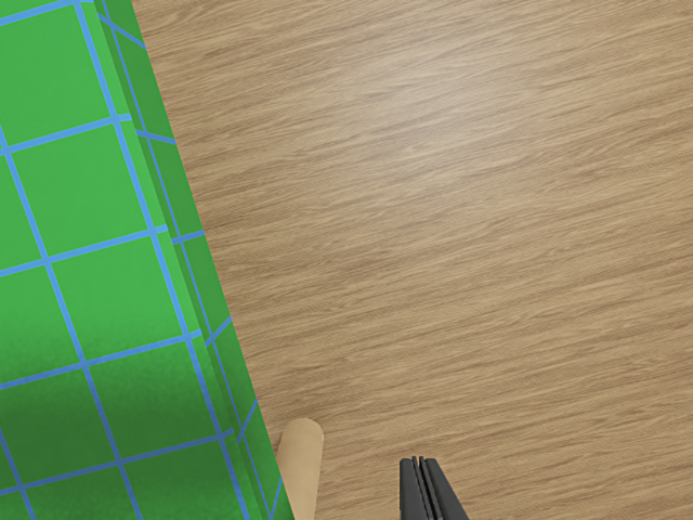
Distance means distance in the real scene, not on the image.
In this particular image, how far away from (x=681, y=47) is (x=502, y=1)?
359mm

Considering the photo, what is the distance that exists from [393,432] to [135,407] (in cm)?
103.4

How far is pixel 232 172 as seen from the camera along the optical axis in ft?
3.322

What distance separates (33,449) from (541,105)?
1037 millimetres

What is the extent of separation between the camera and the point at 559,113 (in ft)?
3.234

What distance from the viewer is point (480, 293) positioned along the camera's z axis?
1040 millimetres

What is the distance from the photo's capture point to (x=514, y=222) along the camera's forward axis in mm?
1018

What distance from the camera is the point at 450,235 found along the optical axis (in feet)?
3.359

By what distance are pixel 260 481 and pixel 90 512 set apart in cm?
4.3

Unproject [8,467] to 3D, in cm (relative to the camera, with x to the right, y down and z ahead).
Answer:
(-8.5, 5.2, 12.6)

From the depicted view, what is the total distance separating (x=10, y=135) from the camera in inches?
4.51

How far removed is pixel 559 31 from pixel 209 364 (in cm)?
105.9

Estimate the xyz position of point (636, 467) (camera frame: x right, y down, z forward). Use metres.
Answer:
(0.634, 0.454, 1.090)

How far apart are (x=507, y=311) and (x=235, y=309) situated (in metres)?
0.570

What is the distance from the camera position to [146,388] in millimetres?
123

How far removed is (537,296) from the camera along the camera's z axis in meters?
1.039

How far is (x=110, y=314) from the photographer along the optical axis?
0.395ft

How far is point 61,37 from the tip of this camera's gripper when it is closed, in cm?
12.8

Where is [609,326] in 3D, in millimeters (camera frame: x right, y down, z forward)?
(551, 140, 1046)
